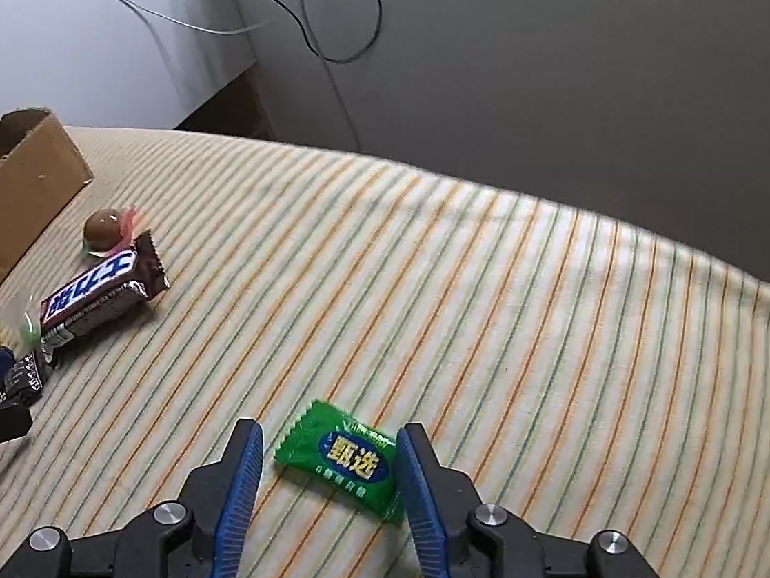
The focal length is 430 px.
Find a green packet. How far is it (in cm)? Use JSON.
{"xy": [327, 443], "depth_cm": 12.9}
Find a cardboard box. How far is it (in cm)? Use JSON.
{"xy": [1, 194], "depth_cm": 20.5}
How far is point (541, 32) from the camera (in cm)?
32.1
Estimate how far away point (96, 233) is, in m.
0.206
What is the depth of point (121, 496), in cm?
14.0
